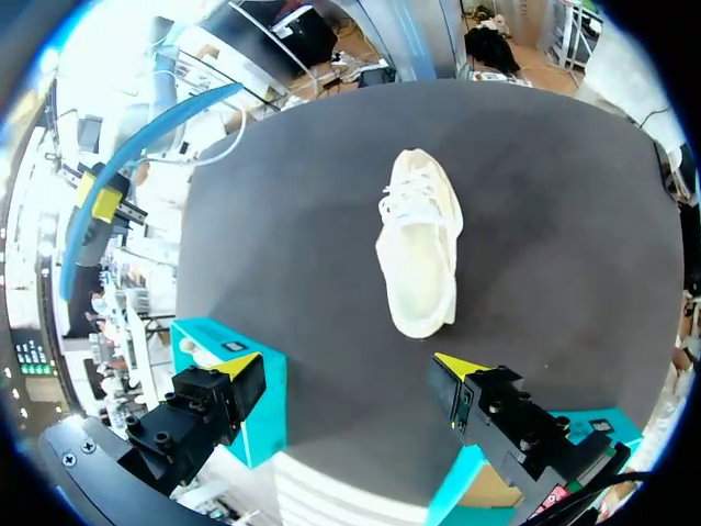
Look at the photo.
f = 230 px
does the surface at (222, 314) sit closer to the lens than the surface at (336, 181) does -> No.
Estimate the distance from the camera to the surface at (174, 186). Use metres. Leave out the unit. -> 1.00
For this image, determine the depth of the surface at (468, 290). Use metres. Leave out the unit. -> 0.33
